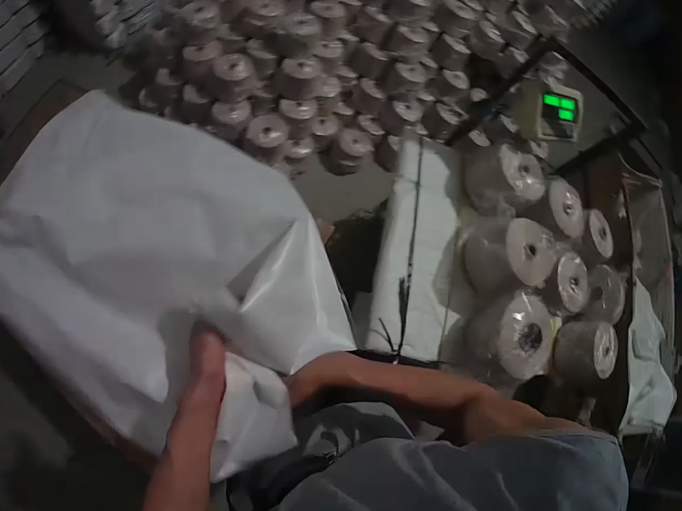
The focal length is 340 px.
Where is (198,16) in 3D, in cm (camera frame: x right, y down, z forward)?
(-67.2, -116.7, 122.3)

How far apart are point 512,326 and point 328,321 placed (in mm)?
413

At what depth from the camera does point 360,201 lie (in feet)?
5.893

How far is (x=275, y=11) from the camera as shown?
130.9cm

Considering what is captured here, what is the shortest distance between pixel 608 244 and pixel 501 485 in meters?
1.042

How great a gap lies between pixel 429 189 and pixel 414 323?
36.0 centimetres

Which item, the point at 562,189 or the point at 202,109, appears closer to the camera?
the point at 562,189

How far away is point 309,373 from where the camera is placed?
0.487 meters

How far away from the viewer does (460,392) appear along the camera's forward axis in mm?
421

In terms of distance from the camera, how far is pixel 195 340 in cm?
40.0

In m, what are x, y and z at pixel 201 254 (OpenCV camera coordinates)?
(-0.200, -0.002, 0.455)

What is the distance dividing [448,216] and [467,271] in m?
0.162

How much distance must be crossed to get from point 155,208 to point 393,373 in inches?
17.31

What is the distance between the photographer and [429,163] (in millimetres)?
896

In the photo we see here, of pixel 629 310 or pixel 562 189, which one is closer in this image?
pixel 562 189

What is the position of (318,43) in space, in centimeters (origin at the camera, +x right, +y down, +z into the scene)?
(-9.4, -103.3, 140.7)

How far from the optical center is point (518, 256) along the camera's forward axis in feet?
2.324

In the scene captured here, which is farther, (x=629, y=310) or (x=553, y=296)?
(x=629, y=310)

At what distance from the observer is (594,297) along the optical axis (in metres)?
0.824

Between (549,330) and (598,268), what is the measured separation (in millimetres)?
347

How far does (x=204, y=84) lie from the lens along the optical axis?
1.422 metres
